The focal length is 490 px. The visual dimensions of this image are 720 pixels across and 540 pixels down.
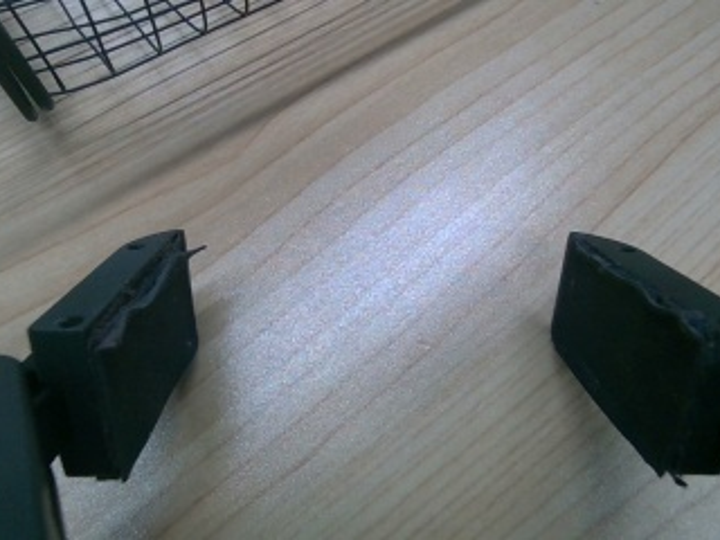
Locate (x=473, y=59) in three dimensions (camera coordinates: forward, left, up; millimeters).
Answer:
(138, -32, 59)

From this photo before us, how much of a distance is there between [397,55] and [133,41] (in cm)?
7.5

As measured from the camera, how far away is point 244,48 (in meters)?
0.14

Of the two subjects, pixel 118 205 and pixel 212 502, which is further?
pixel 118 205

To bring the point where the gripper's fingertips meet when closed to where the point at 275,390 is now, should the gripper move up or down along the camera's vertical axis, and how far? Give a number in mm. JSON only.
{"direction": "down", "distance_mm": 29}

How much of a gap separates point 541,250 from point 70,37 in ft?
0.47

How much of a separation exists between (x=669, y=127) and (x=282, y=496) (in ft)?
0.43

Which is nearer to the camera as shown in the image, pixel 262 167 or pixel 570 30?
pixel 262 167

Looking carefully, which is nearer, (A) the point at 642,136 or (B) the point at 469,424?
(B) the point at 469,424

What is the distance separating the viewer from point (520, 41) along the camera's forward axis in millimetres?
141

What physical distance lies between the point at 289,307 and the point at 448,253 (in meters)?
0.04

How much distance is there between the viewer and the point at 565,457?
0.10m

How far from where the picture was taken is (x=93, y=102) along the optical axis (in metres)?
0.13

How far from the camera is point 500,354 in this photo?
0.10m

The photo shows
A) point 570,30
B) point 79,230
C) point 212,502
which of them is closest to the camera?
point 212,502

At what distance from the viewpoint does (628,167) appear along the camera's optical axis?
0.12 meters

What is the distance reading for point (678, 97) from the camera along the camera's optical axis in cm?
13.4

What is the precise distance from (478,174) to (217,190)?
64mm

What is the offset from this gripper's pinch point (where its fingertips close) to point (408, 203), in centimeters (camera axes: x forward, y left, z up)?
(1.0, -1.0, 1.1)

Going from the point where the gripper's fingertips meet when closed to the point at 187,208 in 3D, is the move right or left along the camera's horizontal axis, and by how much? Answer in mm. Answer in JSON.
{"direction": "left", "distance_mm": 42}

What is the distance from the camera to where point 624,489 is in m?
0.09

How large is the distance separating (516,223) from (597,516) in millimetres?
62

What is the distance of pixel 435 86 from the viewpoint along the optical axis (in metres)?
0.13

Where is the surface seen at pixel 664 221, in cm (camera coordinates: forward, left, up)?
(11.7, -7.2, 1.1)

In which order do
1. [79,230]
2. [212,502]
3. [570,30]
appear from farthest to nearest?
[570,30] → [79,230] → [212,502]

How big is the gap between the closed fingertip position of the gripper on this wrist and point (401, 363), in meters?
0.03

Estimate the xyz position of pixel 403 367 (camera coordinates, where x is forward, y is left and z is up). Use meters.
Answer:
(0.101, -0.009, -0.020)
